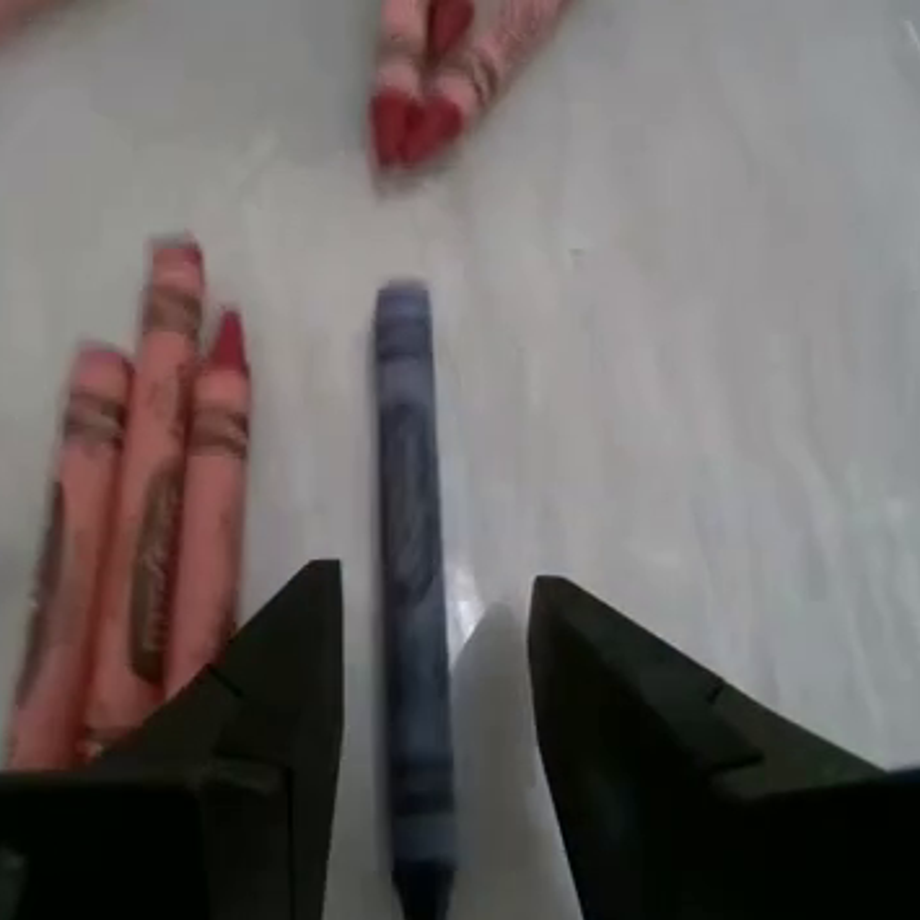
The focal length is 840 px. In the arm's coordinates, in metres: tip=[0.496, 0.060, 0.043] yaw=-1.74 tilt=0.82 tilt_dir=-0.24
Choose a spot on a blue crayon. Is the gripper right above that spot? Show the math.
Blue crayon: at (405, 571)
Spot straight below the gripper: (433, 625)
Gap right in the picture: about -0.004 m
Gap up in the picture: about 0.007 m
Picture right, in the arm's axes = (cos(yaw), sin(yaw)) = (cos(-1.74), sin(-1.74)) = (-0.168, -0.986)
Picture up, in the arm's axes = (-sin(yaw), cos(yaw)) = (0.986, -0.168)
Move = gap right * picture right + gap up * picture up = -0.004 * (-0.168, -0.986) + 0.007 * (0.986, -0.168) = (0.008, 0.003) m
New position = tip + move = (0.496, 0.060) + (0.008, 0.003) = (0.504, 0.063) m
Length of the move = sqrt(0.008^2 + 0.003^2) = 0.009 m
Lined up (within 0.02 m)? 0.009 < 0.02, so yes
